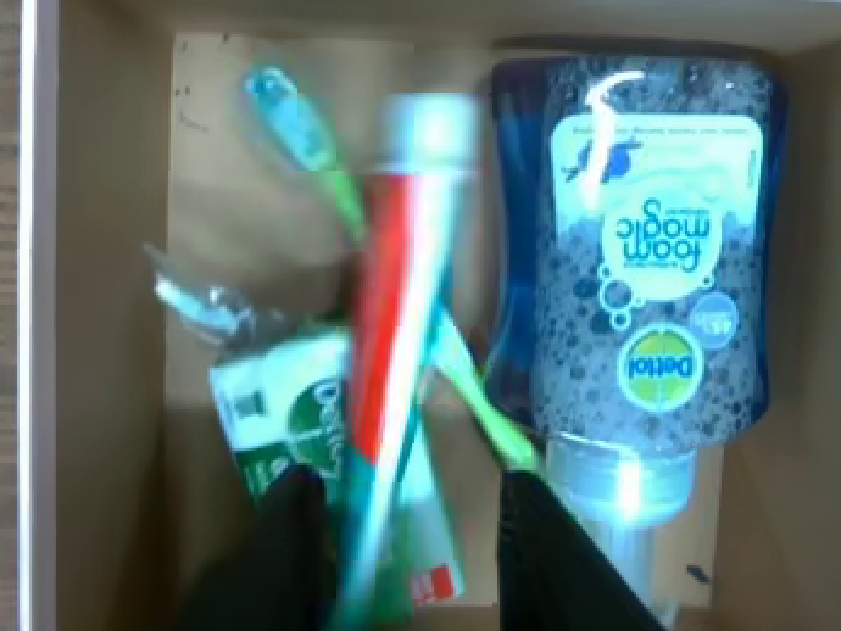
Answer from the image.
If the two vertical halves of the frame changed places, would the green toothbrush @ (286, 123) be found to the right of the centre line?

yes

Relative to the blue soap bottle @ (635, 269), which way, left or right in the camera view, is the gripper's sideways misalignment?

left

Would pushing the blue soap bottle @ (635, 269) toward the gripper mean moving it rightward in the camera's view?

no

After a left-right mirror of this image, would the green toothbrush @ (286, 123) sit in the left or right half?

right

If fog creeps into the image from the bottom edge, which of the green packet @ (274, 420) or the blue soap bottle @ (635, 269) is swallowed first?

the green packet

If you crop this photo a little at a time from the top edge, which of the green packet @ (274, 420) or the green toothbrush @ (286, 123) gets cut off first?

the green toothbrush

